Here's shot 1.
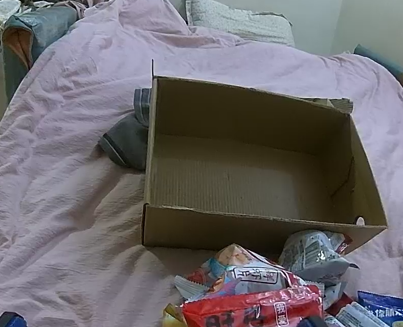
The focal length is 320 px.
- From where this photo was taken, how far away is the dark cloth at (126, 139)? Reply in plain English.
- The estimated depth of the dark cloth at (126, 139) from the camera is 47 cm.
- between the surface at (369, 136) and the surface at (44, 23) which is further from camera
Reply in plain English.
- Between the surface at (369, 136) and the surface at (44, 23), the more distant from the lens is the surface at (369, 136).
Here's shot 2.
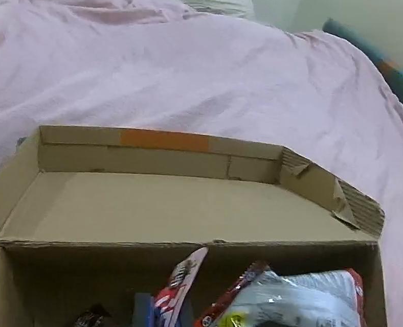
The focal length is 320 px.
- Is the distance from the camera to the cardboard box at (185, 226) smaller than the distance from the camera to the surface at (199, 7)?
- yes
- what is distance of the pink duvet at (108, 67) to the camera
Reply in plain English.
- Measured from the camera, the pink duvet at (108, 67) is 61 cm away.
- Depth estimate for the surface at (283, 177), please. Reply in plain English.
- Seen from the camera, the surface at (283, 177) lies at a depth of 39 cm.
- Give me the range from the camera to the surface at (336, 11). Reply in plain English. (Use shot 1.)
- The surface at (336, 11) lies at roughly 176 cm from the camera.
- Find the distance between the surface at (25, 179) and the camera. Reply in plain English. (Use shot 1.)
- The z-distance from the camera to the surface at (25, 179) is 39 cm.
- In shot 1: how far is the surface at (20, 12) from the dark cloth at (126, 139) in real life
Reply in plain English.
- Straight-line distance, the dark cloth at (126, 139) to the surface at (20, 12): 66 cm.
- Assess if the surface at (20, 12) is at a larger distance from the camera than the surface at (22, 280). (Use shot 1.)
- yes
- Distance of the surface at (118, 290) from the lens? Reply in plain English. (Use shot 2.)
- By my estimate, the surface at (118, 290) is 22 cm from the camera.
